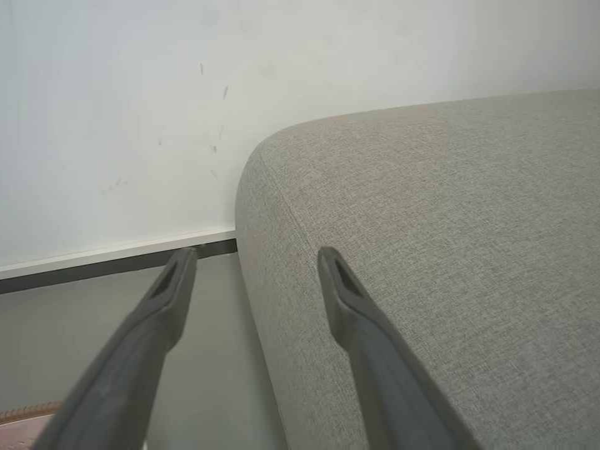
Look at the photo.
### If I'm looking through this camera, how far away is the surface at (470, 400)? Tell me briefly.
It's roughly 14.7cm from the lens.

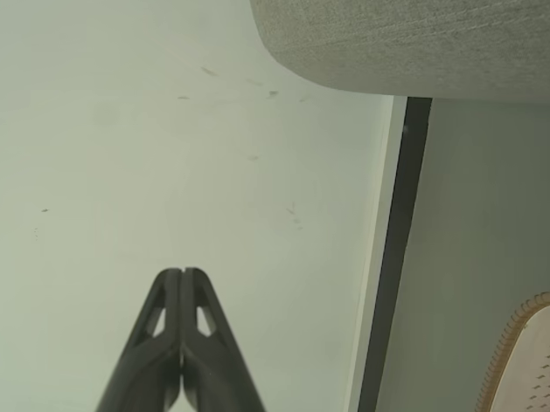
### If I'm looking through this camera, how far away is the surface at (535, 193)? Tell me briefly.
It's roughly 57.4cm from the lens.

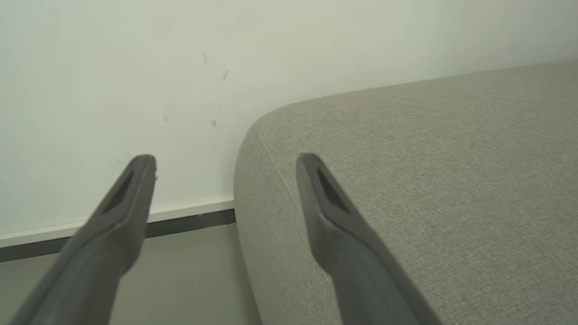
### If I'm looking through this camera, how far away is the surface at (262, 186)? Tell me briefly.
It's roughly 44.0cm from the lens.

